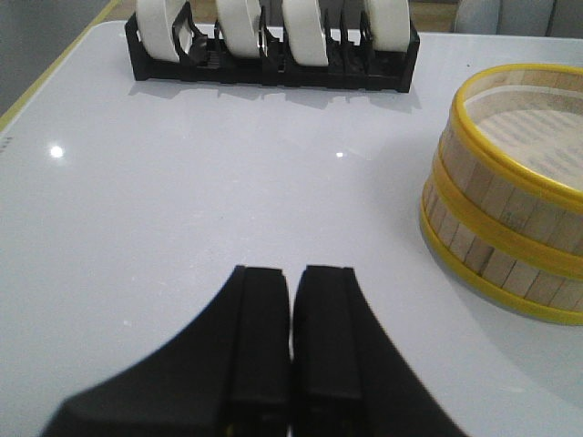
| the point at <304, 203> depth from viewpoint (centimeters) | 47 |
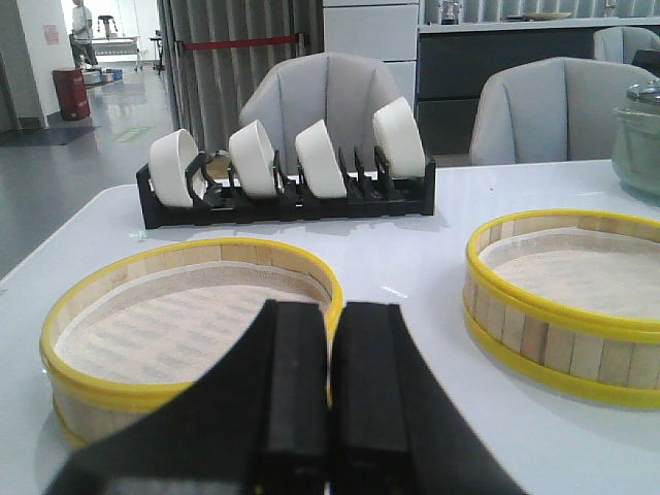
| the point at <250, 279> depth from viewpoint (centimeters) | 49 |
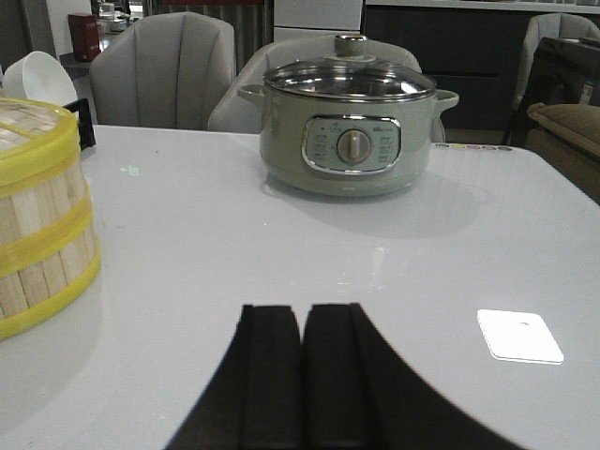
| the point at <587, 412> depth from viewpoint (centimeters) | 32 |
